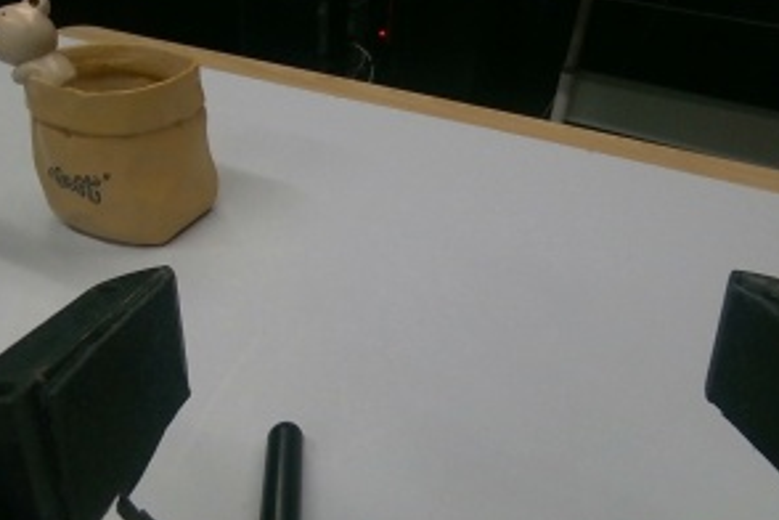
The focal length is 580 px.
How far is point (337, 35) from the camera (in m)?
1.856
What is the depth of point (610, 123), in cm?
160.1
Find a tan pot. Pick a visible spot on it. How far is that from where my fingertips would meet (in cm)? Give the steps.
Where the fingertips would meet: pixel (445, 311), depth ≈ 11.2 cm
Tan pot: pixel (120, 139), depth ≈ 24.7 cm
Ahead = object depth − fingertip depth = 24.7 − 11.2 = 13.5 cm
Right of the fingertips ≈ -12.9 cm
Down from the fingertips ≈ -6.6 cm
Straight-line distance = √(ahead² + right² + down²) = √(13.5² + (-12.9)² + (-6.6)²) = 19.8 cm
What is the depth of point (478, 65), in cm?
167.3
